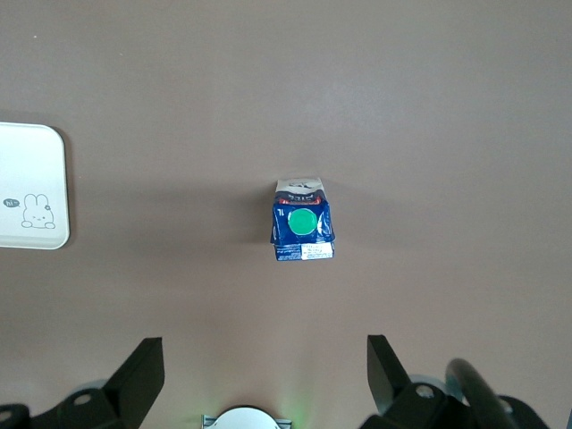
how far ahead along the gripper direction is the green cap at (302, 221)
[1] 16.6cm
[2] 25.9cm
2

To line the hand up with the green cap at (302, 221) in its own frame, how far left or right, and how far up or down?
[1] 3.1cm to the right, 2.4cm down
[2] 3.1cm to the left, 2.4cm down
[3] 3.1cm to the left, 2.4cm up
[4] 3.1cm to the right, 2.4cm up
4

